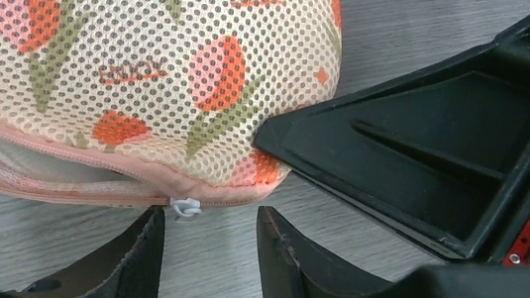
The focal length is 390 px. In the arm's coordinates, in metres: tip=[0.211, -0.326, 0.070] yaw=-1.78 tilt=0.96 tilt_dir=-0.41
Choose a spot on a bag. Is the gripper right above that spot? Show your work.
Bag: at (97, 65)
Going straight down, the gripper lands at: (214, 215)
Gap right in the image ≈ -0.044 m
Gap up in the image ≈ 0.051 m
Image right, in the arm's axes = (cos(yaw), sin(yaw)) = (cos(-1.78), sin(-1.78)) = (-0.208, -0.978)
Image up, in the arm's axes = (-sin(yaw), cos(yaw)) = (0.978, -0.208)
Move = gap right · image right + gap up · image up = -0.044 · (-0.208, -0.978) + 0.051 · (0.978, -0.208) = (0.059, 0.032) m
Target = tip + move = (0.211, -0.326) + (0.059, 0.032) = (0.270, -0.294) m
Length of the move = √(0.059² + 0.032²) = 0.067 m
Lined up (within 0.02 m)? 0.067 ≥ 0.02, so no
